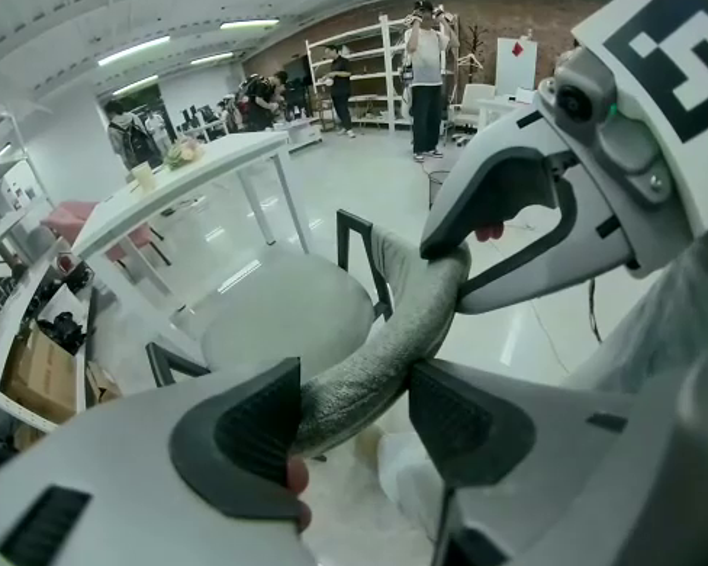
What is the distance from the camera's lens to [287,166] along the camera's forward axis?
0.781 metres

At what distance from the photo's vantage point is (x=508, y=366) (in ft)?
2.616

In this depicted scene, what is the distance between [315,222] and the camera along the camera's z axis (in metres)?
1.633

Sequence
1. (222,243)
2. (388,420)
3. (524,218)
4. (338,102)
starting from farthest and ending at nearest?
1. (338,102)
2. (222,243)
3. (524,218)
4. (388,420)

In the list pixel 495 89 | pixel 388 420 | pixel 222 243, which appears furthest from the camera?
pixel 495 89

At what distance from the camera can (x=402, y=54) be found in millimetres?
2431

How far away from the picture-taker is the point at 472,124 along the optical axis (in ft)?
7.532

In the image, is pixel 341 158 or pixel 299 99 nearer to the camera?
pixel 341 158

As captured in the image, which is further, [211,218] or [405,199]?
[211,218]

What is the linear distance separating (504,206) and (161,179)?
0.899m

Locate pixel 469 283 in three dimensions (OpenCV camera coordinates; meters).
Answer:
(0.068, 0.002, 0.122)

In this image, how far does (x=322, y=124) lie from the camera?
12.685 feet

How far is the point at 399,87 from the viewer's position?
9.429ft

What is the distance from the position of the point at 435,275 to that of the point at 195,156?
0.891m

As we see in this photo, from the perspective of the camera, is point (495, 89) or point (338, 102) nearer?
point (495, 89)

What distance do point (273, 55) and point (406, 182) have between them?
565.4 cm

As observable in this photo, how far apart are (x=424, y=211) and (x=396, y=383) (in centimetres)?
166.8

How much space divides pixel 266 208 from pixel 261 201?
0.194 meters

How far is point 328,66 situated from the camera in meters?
3.174

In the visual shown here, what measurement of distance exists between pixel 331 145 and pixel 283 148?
9.426 ft

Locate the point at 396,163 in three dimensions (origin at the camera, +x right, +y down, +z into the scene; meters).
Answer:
(0.504, -1.373, 2.256)

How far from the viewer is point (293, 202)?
898mm

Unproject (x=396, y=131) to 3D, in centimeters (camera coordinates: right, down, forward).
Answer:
(78.9, -270.2, 330.5)
